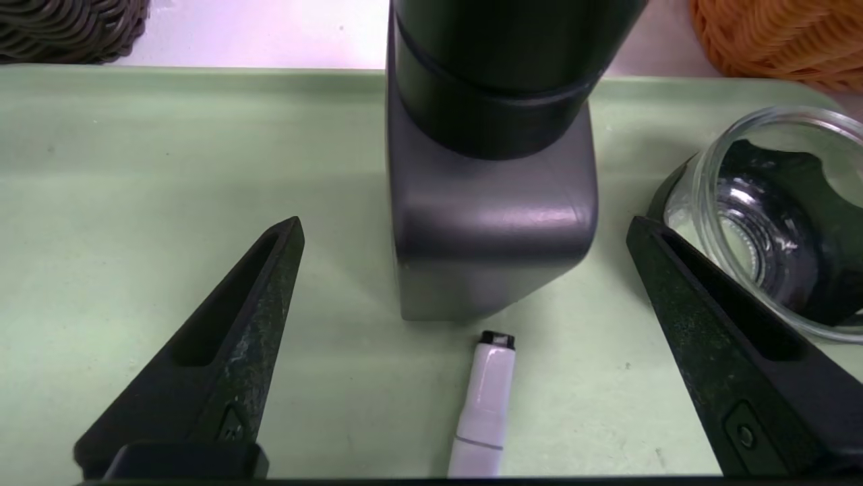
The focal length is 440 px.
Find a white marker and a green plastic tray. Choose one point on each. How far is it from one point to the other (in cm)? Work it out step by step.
White marker: at (477, 444), depth ≈ 14.1 cm
Green plastic tray: at (163, 159), depth ≈ 17.4 cm
Difference across the image ≈ 15.8 cm
Depth difference = 17.4 - 14.1 = 3.3 cm
Total distance = sqrt(difference across the image^2 + depth difference^2) = sqrt(15.8^2 + 3.3^2) = 16.1 cm
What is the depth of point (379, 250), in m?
0.169
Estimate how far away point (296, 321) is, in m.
0.160
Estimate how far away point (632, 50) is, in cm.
20.9
